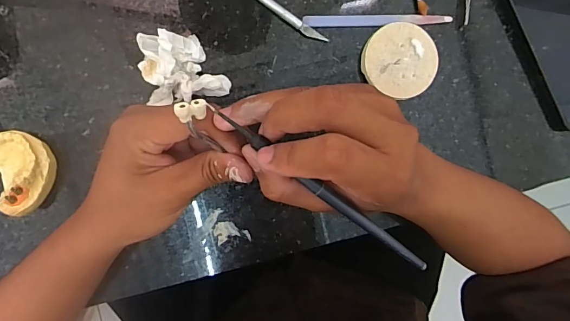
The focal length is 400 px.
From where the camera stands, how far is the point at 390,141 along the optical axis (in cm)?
19.8

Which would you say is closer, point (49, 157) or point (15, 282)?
point (15, 282)

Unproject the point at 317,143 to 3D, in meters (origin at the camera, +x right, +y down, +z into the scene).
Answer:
(0.015, -0.008, 0.181)

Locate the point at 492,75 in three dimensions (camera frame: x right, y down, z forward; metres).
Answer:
(0.199, -0.082, 0.383)

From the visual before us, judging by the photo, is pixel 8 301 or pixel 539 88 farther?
pixel 539 88

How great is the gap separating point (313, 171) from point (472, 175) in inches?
7.16

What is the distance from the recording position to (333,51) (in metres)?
0.366

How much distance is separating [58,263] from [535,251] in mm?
361

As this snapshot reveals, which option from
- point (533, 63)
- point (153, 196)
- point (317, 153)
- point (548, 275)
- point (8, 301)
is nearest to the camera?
point (317, 153)

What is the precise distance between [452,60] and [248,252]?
0.862ft

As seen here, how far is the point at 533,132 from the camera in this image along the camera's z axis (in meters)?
0.390

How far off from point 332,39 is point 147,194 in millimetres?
223

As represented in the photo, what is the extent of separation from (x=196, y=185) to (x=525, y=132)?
0.327 meters

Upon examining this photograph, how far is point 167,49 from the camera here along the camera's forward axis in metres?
0.324

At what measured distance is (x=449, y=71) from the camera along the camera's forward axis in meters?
0.378

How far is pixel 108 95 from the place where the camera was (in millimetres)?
345

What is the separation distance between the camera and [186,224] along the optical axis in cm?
35.5

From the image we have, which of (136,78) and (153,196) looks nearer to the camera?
(153,196)

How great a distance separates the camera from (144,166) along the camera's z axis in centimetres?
23.4

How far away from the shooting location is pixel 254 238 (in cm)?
36.2

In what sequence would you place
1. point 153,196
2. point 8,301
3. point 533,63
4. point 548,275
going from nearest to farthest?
point 153,196 < point 8,301 < point 548,275 < point 533,63

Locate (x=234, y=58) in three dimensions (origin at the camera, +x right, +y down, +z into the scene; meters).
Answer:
(-0.045, -0.092, 0.356)

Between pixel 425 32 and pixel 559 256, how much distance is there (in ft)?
0.735
